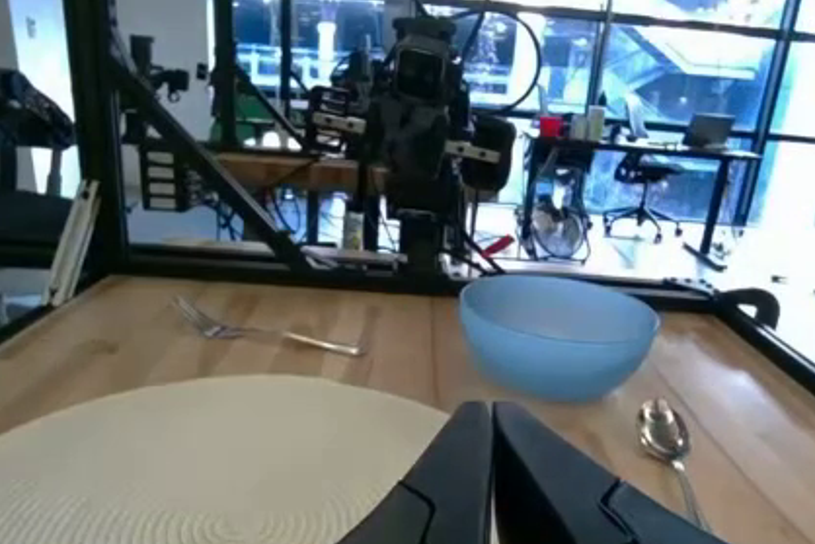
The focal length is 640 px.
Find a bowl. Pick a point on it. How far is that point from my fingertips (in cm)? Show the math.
Where the fingertips would meet: pixel (504, 437), depth ≈ 10.9 cm
Bowl: pixel (552, 314), depth ≈ 62.0 cm
Forward = object depth - fingertip depth = 62.0 - 10.9 = 51.1 cm
Right of the fingertips ≈ 9.7 cm
Down from the fingertips ≈ -3.2 cm
Total distance = √(forward² + right² + down²) = √(51.1² + 9.7² + (-3.2)²) = 52.1 cm
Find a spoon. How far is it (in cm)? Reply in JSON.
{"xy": [661, 426], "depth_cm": 46.7}
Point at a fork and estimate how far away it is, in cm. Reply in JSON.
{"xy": [209, 328], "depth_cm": 60.7}
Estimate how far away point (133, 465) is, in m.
0.392
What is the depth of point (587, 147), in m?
3.839
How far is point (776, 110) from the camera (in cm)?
425.1
